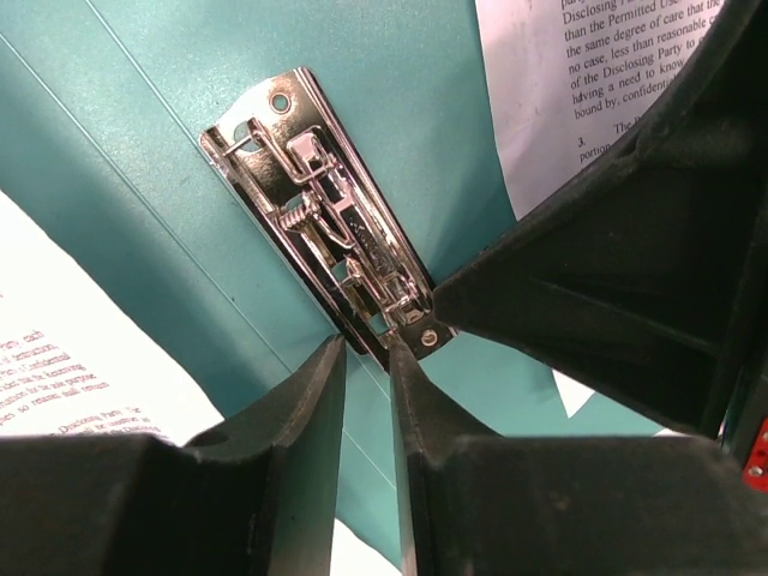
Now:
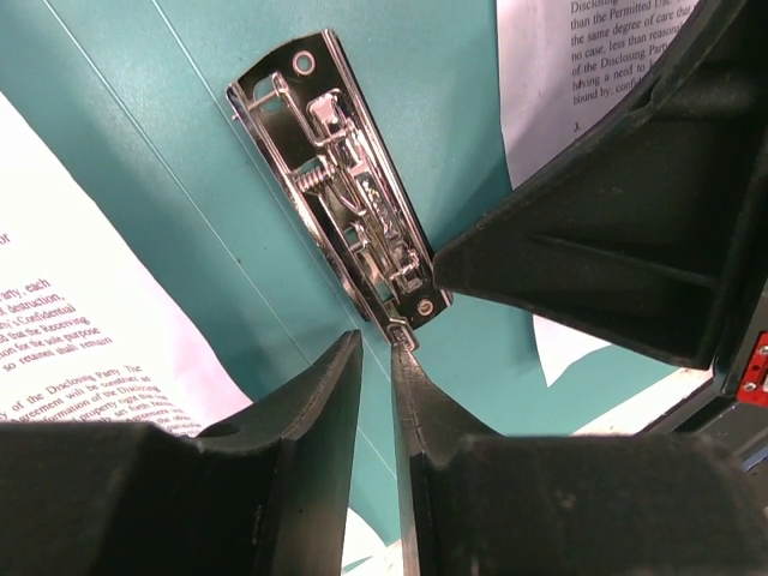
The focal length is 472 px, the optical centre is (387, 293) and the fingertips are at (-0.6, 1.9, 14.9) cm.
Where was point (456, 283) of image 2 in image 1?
[455, 320]
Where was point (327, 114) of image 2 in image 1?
[307, 151]
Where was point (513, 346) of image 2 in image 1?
[531, 373]
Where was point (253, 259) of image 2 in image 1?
[247, 297]
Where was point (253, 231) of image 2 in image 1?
[244, 269]
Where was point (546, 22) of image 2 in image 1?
[537, 35]
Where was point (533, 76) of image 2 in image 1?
[527, 93]
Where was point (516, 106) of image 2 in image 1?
[511, 125]
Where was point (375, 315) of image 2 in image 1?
[370, 347]
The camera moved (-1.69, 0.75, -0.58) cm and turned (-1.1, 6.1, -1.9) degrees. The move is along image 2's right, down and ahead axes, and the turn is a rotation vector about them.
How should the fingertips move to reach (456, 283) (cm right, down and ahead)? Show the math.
Match in image 1: (455, 320)
Lens distortion: small
Without the rotation = (455, 320) rotated by (1.1, -6.1, 1.9) degrees = (403, 312)
Parallax in x = 403 - 456 = -53 px
Pixels from centre = 403 - 387 = 16 px
Depth = (focal length * move right - pixels from centre * move ahead) / parallax = (472 * (-1.69) - 16 * (-0.58)) / (-53) = (-797.68 - (-9.28)) / (-53) = -788.4 / (-53) = 14.9 cm
Right of the camera = (x - centre x) * depth / focal length = (456 - 387) * 14.9 / 472 = 2.2 cm
Down from the camera = (y - centre y) * depth / focal length = (283 - 293) * 14.9 / 472 = -0.3 cm
From the fingertips = (right, down, depth) - fingertips = (2.2, -0.3, 14.9) - (-0.6, 1.9, 14.9) = (2.8, -2.2, 0.0) cm
Would the fingertips close on that exact spot? no
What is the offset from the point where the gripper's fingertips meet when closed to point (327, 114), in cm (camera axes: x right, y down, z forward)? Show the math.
Match in image 1: (307, 151)
Lens distortion: small
Without the rotation = (307, 151) rotated by (1.1, -6.1, 1.9) degrees = (259, 134)
Parallax in x = 259 - 327 = -68 px
Pixels from centre = 259 - 387 = -128 px
Depth = (focal length * move right - pixels from centre * move ahead) / parallax = (472 * (-1.69) - (-128) * (-0.58)) / (-68) = (-797.68 - 74.24) / (-68) = -871.92 / (-68) = 12.8 cm
Right of the camera = (x - centre x) * depth / focal length = (327 - 387) * 12.8 / 472 = -1.6 cm
Down from the camera = (y - centre y) * depth / focal length = (114 - 293) * 12.8 / 472 = -4.9 cm
From the fingertips = (right, down, depth) - fingertips = (-1.6, -4.9, 12.8) - (-0.6, 1.9, 14.9) = (-1.0, -6.8, -2.1) cm
Would the fingertips close on that exact spot? no
